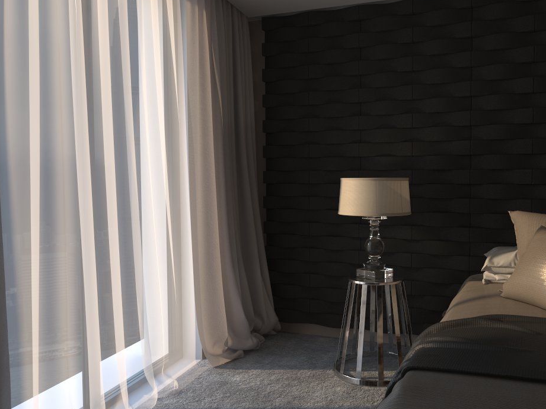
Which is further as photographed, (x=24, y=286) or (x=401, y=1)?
(x=401, y=1)

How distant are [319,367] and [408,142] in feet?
5.42

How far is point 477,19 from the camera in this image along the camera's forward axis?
3375 millimetres

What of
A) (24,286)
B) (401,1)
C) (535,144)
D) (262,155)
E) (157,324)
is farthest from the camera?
(262,155)

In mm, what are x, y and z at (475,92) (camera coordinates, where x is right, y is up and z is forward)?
(1359, 755, 3367)

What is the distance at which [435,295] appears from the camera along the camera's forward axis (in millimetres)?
3590

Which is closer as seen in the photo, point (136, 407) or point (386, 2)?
point (136, 407)

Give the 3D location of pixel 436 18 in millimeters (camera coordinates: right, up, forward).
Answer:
(1118, 1282, 3464)

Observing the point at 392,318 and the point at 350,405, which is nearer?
the point at 350,405

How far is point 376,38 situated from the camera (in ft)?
12.1

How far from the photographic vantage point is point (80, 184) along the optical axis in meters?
2.37

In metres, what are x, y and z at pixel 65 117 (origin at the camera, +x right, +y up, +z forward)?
(-0.86, 0.37, 2.32)

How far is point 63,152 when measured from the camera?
2.32m

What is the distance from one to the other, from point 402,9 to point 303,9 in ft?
2.48

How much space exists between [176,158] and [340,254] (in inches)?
57.2

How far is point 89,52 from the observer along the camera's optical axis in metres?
2.45

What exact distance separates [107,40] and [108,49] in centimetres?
4

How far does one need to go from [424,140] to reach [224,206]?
4.76 feet

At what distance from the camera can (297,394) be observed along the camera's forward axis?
2.99 m

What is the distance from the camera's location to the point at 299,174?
158 inches

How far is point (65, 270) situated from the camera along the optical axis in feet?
7.56

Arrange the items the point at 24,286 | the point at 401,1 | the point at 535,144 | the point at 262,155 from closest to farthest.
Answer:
the point at 24,286
the point at 535,144
the point at 401,1
the point at 262,155

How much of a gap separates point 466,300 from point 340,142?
1.61m
